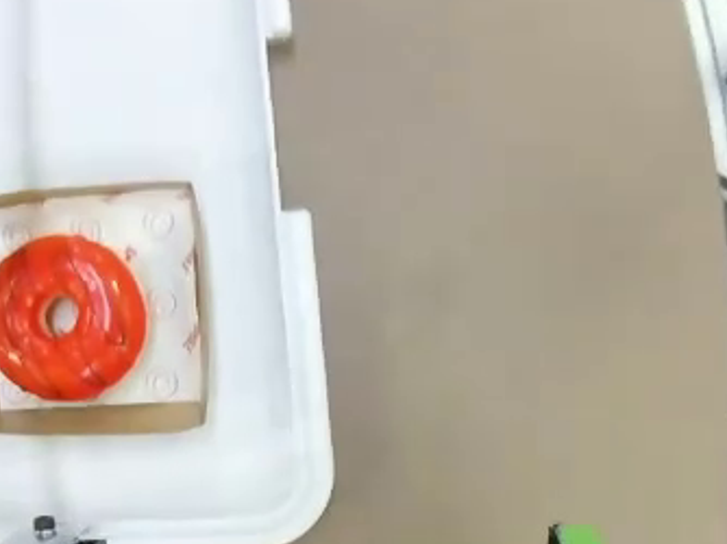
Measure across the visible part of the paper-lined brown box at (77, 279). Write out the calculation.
Actual span: about 13.5 cm
Opposite edges: (73, 191), (85, 434)
Apparent span = sqrt((85 - 73)^2 + (434 - 191)^2) = 243 px
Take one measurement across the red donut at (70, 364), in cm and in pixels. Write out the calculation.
Actual span: about 8.7 cm
Opposite edges: (65, 236), (65, 399)
Apparent span = 399 - 236 = 163 px
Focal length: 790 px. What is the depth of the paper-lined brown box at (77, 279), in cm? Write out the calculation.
Depth = focal length * actual span / apparent span = 790 * 13.5 / 243 = 43.9 cm
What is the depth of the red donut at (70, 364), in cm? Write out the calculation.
Depth = focal length * actual span / apparent span = 790 * 8.7 / 163 = 42.2 cm
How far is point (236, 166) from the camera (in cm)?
43.0
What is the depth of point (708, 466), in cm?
41.2
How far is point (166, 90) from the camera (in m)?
0.43
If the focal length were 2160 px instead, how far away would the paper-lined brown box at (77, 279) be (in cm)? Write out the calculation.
Depth = focal length * actual span / apparent span = 2160 * 13.5 / 243 = 120.0 cm
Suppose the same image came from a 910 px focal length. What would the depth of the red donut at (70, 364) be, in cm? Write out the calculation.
Depth = focal length * actual span / apparent span = 910 * 8.7 / 163 = 48.6 cm
